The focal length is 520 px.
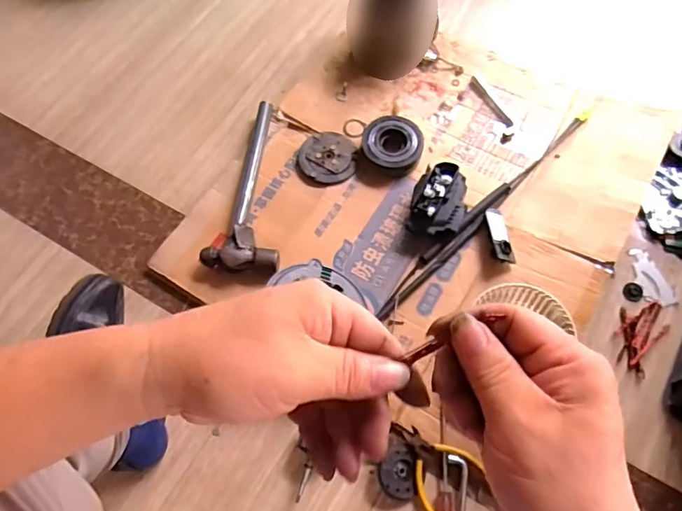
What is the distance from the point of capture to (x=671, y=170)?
89.0 cm

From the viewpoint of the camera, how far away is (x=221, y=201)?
2.914 feet

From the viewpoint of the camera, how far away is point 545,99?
3.142 feet

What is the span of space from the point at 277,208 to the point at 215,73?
35.4 centimetres

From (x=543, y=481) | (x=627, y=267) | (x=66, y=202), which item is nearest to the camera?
(x=543, y=481)

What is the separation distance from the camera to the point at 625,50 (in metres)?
1.035

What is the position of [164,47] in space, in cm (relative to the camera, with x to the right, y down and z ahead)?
(-36.5, -42.9, 107.9)

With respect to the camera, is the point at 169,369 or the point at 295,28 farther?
the point at 295,28

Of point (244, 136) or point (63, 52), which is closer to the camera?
point (244, 136)

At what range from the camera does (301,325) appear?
0.242m

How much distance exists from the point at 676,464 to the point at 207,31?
112.8 centimetres

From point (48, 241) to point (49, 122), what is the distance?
267 mm

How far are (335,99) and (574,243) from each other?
0.496 metres

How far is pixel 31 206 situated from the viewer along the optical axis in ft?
3.026

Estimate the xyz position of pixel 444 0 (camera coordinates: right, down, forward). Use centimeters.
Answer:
(22.1, -54.3, 111.0)

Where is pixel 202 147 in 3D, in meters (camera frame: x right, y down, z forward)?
(-0.261, -0.203, 0.980)

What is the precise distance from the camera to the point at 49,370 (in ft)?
0.757

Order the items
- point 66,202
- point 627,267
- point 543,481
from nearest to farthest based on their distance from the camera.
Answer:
point 543,481 < point 627,267 < point 66,202

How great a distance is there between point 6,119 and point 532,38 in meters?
1.054

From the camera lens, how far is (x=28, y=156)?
0.979 m

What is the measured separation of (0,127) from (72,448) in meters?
0.989

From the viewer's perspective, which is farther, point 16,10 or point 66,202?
point 16,10

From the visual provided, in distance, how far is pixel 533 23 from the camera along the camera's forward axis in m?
1.078
